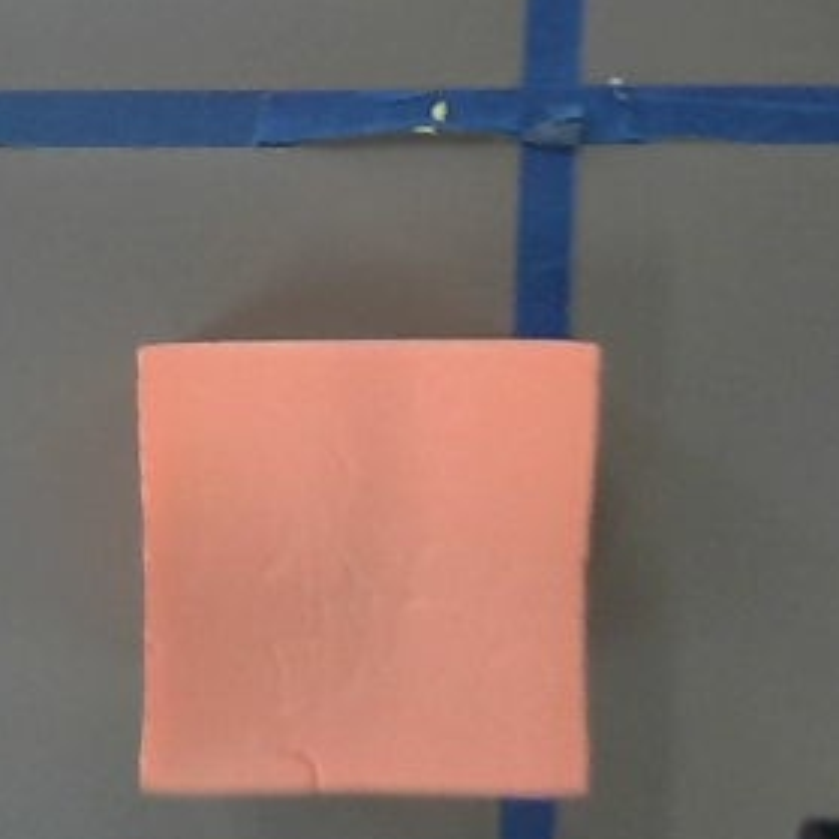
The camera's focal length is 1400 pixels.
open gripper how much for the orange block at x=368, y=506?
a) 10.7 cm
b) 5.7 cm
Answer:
b
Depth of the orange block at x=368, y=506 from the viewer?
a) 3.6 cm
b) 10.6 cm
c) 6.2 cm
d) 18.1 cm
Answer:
d
